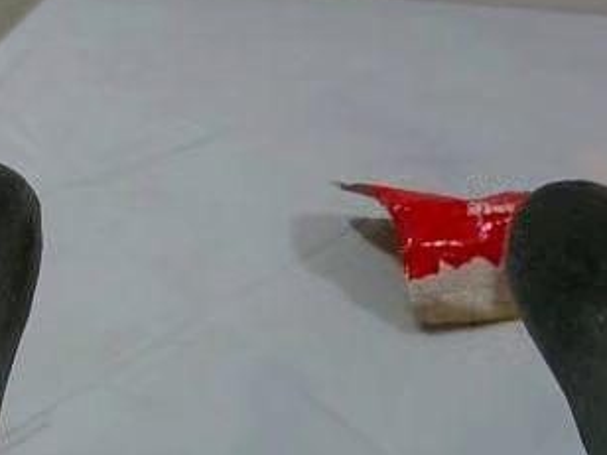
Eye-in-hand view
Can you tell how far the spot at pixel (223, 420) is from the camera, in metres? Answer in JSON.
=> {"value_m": 0.248}
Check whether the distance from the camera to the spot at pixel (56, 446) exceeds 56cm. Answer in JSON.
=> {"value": false}
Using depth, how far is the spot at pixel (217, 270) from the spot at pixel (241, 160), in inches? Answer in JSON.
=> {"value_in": 4.4}
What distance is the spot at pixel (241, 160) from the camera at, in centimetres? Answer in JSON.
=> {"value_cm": 41.5}
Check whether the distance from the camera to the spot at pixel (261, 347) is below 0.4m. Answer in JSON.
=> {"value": true}
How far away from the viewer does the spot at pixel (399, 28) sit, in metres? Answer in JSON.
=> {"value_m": 0.768}
